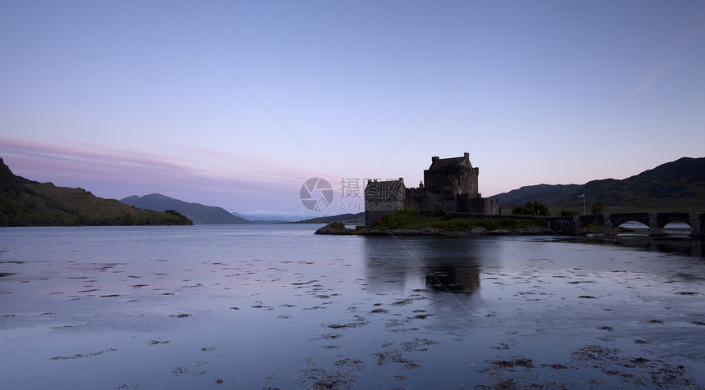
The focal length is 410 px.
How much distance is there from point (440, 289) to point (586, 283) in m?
6.57

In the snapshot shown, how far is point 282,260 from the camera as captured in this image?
1388 inches

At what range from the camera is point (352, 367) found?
7.48 m

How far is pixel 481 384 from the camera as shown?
21.6 feet

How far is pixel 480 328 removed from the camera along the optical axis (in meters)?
10.2

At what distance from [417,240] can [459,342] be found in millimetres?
55439

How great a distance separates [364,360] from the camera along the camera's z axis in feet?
25.7

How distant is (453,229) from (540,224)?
16.7m

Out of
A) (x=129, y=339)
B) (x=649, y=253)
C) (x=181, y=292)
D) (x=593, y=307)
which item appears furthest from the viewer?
(x=649, y=253)

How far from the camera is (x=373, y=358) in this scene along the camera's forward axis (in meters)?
7.97

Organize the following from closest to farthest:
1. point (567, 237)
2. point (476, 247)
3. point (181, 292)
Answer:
point (181, 292) → point (476, 247) → point (567, 237)

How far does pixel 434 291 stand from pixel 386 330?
6.61 meters

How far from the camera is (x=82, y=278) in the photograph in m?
22.0

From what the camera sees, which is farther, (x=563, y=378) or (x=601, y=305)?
(x=601, y=305)

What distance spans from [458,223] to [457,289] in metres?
61.6

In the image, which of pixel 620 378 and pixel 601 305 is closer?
pixel 620 378

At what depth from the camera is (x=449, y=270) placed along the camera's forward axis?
23.6 metres

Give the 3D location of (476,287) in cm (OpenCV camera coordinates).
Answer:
(519, 386, 1719)

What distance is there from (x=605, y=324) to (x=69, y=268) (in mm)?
31570

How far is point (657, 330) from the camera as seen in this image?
9.77m

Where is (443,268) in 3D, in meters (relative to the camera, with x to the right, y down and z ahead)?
(5.56, 4.47, 25.02)

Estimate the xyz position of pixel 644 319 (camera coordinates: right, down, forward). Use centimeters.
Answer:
(779, 331, 1095)

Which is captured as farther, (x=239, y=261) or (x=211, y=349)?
(x=239, y=261)
